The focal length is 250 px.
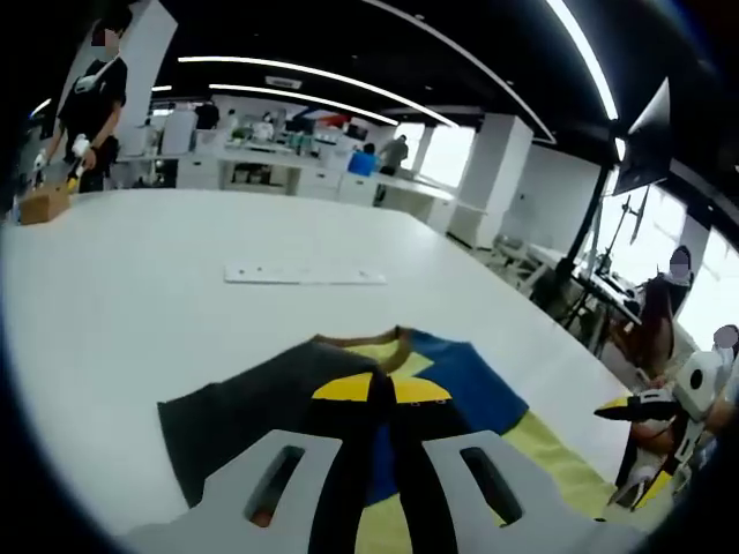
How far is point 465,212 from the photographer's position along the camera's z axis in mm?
3608

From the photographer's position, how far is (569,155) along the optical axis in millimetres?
3052

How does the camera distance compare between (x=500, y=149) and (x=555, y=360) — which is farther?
(x=500, y=149)

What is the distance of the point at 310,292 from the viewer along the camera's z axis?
38.1 centimetres

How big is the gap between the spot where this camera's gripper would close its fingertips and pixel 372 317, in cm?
24.3

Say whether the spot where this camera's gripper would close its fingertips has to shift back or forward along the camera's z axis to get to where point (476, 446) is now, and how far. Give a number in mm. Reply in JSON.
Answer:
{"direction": "back", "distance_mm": 70}

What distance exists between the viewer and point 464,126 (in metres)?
4.45

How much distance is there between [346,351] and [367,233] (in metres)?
0.48

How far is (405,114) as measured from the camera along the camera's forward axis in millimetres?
5295

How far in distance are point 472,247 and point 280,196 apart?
3.39m

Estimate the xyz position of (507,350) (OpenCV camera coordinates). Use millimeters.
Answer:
(226, 136, 378)

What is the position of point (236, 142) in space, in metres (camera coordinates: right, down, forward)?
(-3.141, -2.860, 4.130)

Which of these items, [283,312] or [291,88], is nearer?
[283,312]

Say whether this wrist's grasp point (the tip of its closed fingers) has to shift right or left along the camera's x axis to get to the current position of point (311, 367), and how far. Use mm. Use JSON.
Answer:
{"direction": "left", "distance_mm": 71}

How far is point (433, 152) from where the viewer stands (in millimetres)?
5185

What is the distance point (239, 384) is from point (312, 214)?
2.066 ft

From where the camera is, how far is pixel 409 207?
3.11 meters

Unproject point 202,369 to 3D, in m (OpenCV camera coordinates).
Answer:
(-0.185, 0.101, 0.192)

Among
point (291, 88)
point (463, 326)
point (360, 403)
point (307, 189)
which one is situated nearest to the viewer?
point (360, 403)

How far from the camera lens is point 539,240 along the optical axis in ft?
12.04

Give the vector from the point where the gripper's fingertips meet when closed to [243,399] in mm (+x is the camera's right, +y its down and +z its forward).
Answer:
(-125, 68, 57)

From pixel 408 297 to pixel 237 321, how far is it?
0.977ft

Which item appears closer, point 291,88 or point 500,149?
point 500,149

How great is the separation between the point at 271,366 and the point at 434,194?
9.501 ft

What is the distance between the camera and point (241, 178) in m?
3.77

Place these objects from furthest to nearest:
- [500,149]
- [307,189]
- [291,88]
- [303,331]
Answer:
[291,88] > [500,149] > [307,189] > [303,331]

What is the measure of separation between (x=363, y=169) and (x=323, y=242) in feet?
6.67
